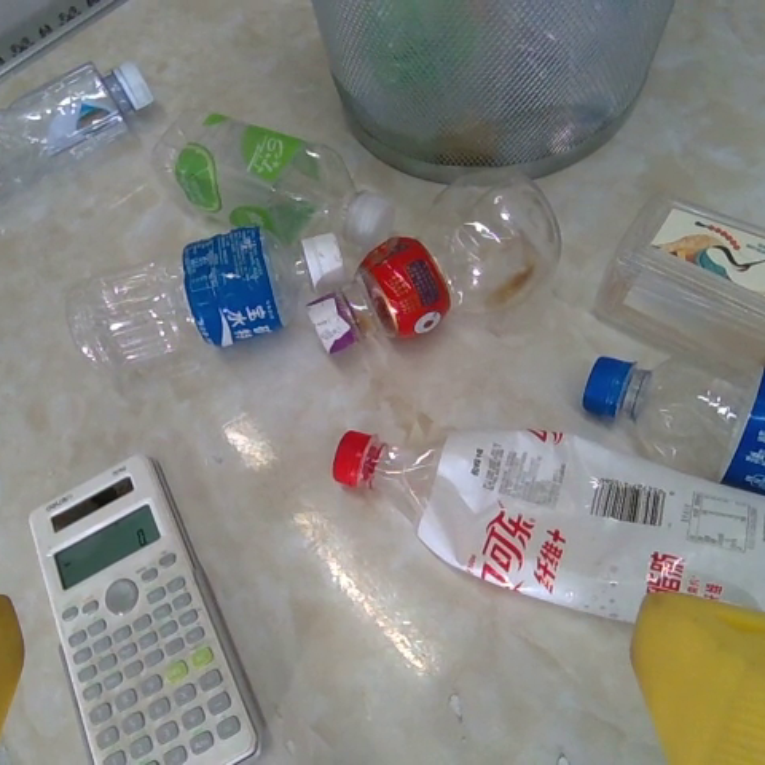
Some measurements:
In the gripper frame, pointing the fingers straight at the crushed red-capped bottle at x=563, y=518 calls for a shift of 4.4 in to the right and 4.3 in down.
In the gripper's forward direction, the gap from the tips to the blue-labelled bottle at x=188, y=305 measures 10.6 in.
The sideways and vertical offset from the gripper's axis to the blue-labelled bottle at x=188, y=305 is 3.0 in to the left and 1.5 in down.
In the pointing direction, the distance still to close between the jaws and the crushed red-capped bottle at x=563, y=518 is 6.6 in.
